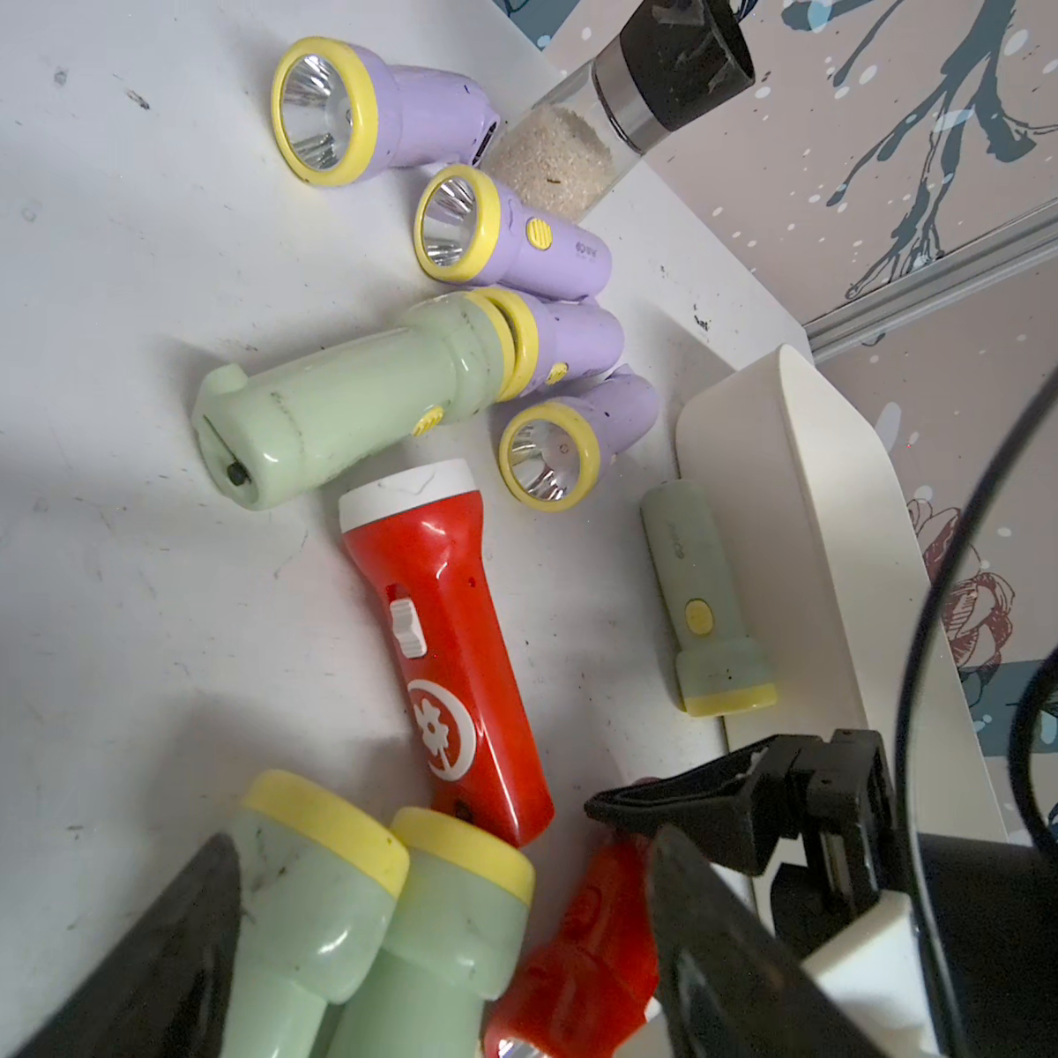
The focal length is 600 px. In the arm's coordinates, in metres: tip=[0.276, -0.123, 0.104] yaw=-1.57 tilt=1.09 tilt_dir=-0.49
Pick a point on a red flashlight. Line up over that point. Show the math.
Red flashlight: pixel (413, 516)
Going straight down, the gripper lands at: (284, 841)
Offset right in the picture ≈ 0.031 m
Offset up in the picture ≈ 0.082 m
Picture right, in the arm's axes = (cos(yaw), sin(yaw)) = (cos(-1.57), sin(-1.57)) = (0.001, -1.000)
Picture up, in the arm's axes = (-sin(yaw), cos(yaw)) = (1.000, 0.001)
Move = offset right * picture right + offset up * picture up = 0.031 * (0.001, -1.000) + 0.082 * (1.000, 0.001) = (0.082, -0.031) m
Target = tip + move = (0.276, -0.123) + (0.082, -0.031) = (0.358, -0.154) m
Length of the move = sqrt(0.082^2 + (-0.031)^2) = 0.088 m
Lined up before the move (within 0.02 m)? 0.088 >= 0.02, so no
